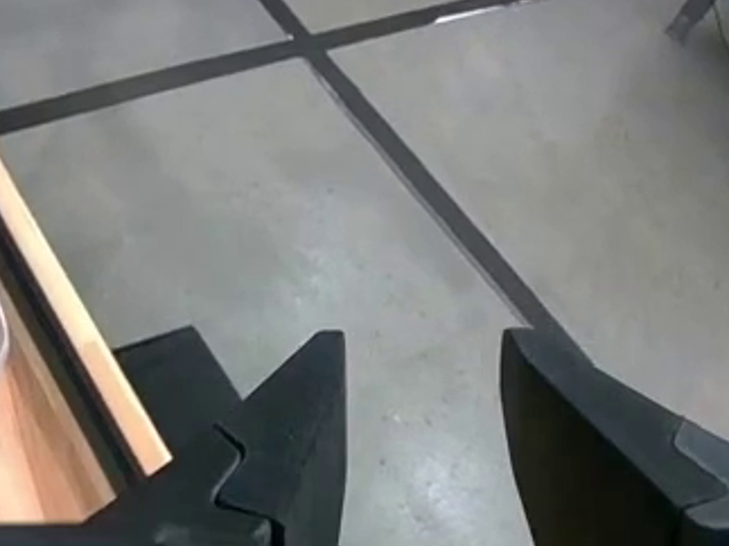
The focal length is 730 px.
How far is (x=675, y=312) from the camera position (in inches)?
76.13

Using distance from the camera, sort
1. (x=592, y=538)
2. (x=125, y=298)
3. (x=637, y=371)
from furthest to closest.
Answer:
(x=637, y=371) > (x=125, y=298) > (x=592, y=538)

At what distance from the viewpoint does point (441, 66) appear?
222.4 centimetres

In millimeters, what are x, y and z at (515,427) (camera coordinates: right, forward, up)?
(21, 104, -22)

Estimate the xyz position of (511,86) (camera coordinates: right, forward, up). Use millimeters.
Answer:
(459, 2273, 583)

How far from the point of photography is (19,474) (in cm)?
48.3

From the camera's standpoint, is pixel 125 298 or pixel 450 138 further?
pixel 450 138

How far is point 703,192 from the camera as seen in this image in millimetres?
2243

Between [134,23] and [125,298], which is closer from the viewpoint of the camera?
[125,298]

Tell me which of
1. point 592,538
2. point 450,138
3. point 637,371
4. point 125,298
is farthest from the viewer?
point 450,138

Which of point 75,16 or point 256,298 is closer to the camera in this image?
point 256,298

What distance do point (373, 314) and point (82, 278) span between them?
0.62 m

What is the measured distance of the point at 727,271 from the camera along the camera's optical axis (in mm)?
2080

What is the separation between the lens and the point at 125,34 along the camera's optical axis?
1931 mm

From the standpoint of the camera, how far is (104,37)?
1.91m

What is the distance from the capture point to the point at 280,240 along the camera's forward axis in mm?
1704

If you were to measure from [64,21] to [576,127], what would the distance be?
1.50 meters

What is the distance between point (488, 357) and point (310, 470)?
1653 millimetres

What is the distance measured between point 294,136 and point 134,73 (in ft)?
1.44

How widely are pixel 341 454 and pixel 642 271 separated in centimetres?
203.7

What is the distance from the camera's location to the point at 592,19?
2.63 metres

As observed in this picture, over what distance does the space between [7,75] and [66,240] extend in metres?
0.51

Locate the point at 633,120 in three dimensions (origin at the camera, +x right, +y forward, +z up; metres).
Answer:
(0.869, 2.349, 0.494)
